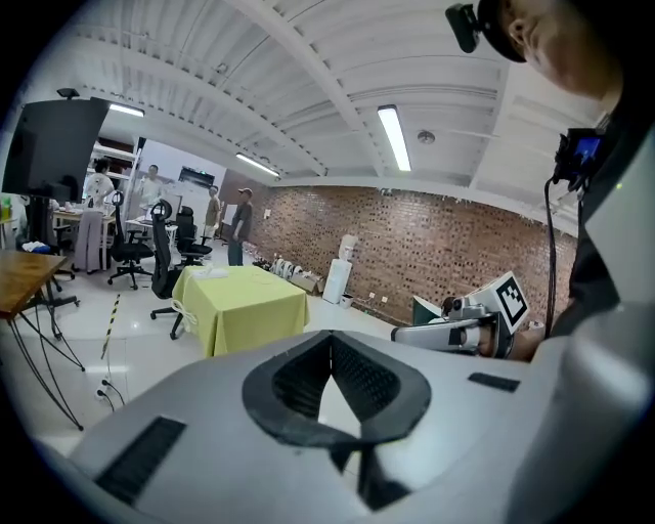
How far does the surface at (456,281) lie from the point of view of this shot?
It's roughly 6.7 ft from the lens.
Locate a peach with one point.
I don't see a peach.
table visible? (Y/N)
Y
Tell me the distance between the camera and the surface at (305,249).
Approximately 12.2 ft.
